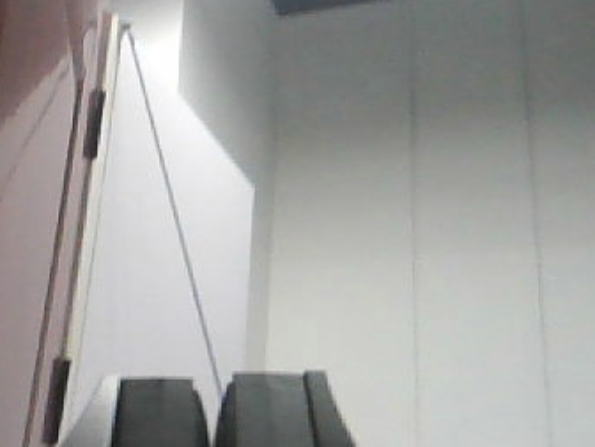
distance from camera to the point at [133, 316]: 147 centimetres.
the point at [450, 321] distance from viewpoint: 244 centimetres.
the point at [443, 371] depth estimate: 239 centimetres.
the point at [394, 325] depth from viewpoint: 250 centimetres.
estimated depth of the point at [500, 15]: 269 centimetres.
